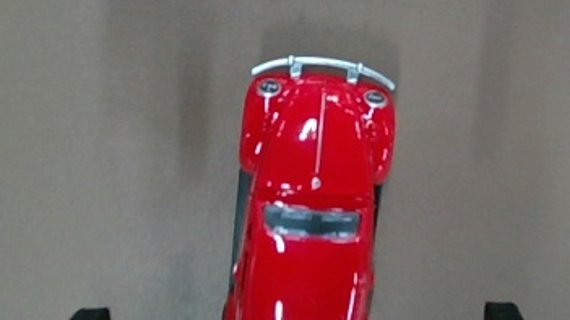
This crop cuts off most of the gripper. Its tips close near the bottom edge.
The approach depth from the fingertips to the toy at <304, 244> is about 10mm.
